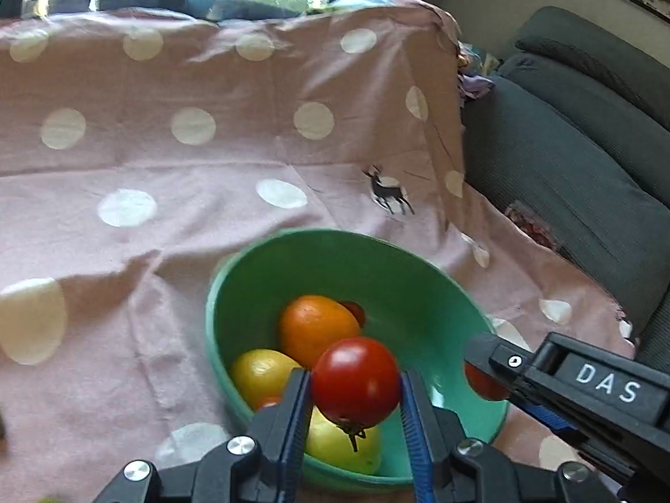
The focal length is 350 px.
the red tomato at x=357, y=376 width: 3.0 centimeters
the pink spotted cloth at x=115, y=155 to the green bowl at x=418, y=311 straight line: 40.7 centimeters
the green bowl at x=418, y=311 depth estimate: 30.0 centimeters
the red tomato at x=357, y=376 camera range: 11.5 centimeters
